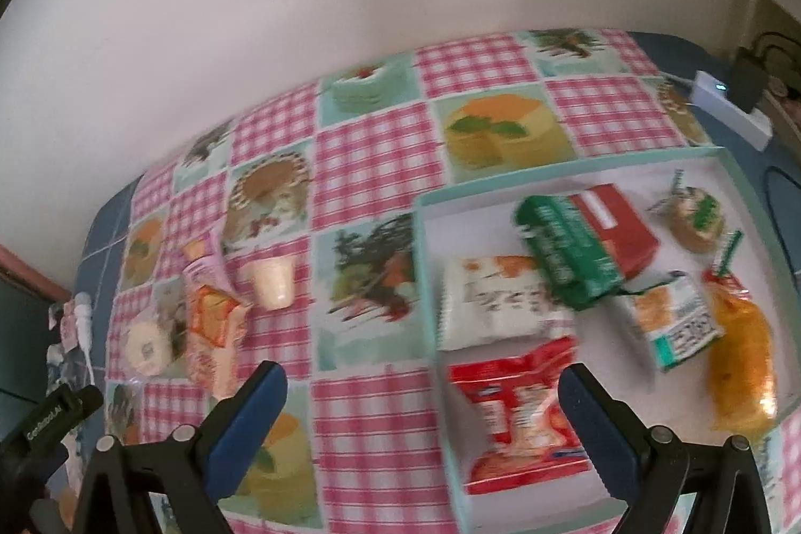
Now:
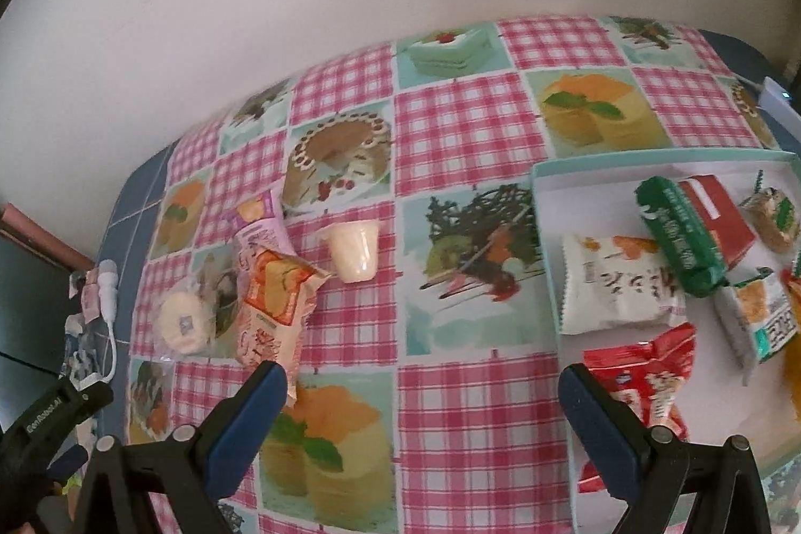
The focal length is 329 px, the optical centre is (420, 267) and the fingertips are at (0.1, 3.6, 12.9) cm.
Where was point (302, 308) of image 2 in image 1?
[232, 333]
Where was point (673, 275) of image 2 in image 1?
[554, 290]
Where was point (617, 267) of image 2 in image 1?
[496, 285]
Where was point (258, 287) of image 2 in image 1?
[198, 317]
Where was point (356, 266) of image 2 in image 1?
[272, 297]
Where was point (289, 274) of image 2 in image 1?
[219, 305]
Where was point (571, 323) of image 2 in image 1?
[451, 340]
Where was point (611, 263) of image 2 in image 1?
[490, 282]
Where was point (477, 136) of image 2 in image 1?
[383, 169]
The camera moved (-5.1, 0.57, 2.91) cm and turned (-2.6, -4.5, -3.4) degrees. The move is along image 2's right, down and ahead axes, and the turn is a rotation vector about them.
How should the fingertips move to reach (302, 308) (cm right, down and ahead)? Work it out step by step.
Same point in image 1: (232, 333)
Lens distortion: too large to triangulate
Depth by eye ≈ 19.6 cm
Right of the camera ≈ -7.4 cm
Down from the camera ≈ 2.5 cm
From the fingertips = (right, down, depth) - fingertips = (-7.4, 2.5, 19.6) - (0.1, 3.6, 12.9) = (-7.5, -1.1, 6.7) cm
Between the fingers? no
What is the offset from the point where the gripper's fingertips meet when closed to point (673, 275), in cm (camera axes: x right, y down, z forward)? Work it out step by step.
Same point in image 1: (554, 290)
Lens distortion: too large to triangulate
Depth by eye ≈ 14.6 cm
Right of the camera ≈ 14.4 cm
Down from the camera ≈ 0.4 cm
From the fingertips = (right, down, depth) - fingertips = (14.4, 0.4, 14.6) - (0.1, 3.6, 12.9) = (14.3, -3.2, 1.7) cm
Between the fingers? no
